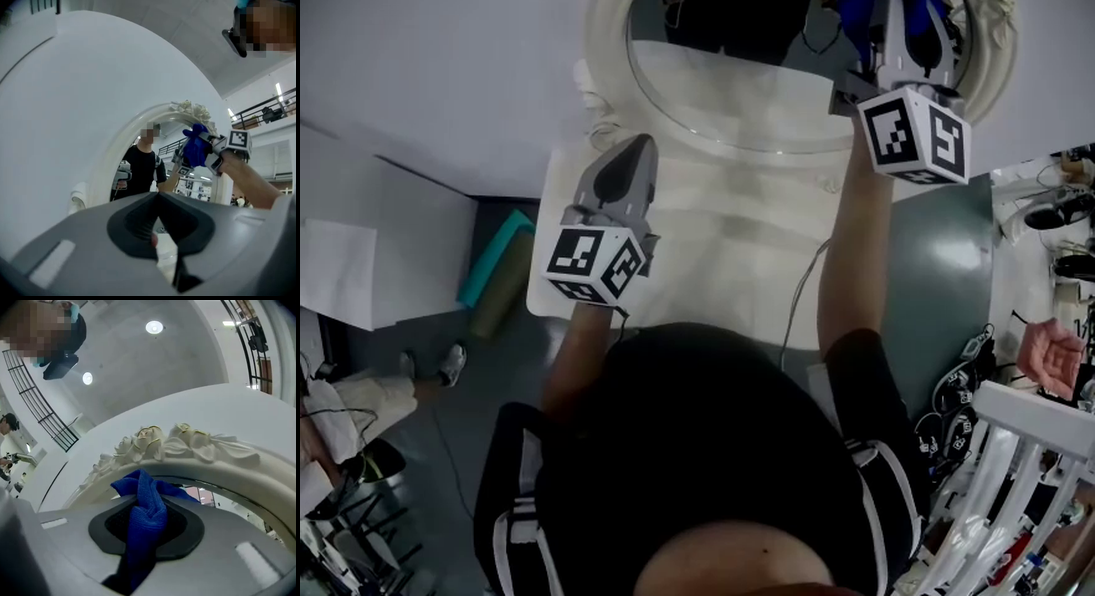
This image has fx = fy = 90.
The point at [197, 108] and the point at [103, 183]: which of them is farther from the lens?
point at [197, 108]
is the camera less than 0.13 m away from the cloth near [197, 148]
No.
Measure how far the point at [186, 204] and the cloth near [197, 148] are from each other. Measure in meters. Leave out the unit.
0.274
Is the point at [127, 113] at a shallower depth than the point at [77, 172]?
No.
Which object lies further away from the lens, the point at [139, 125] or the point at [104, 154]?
point at [139, 125]
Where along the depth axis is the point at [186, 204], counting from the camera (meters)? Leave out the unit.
0.068
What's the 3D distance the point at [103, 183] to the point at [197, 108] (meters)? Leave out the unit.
0.405
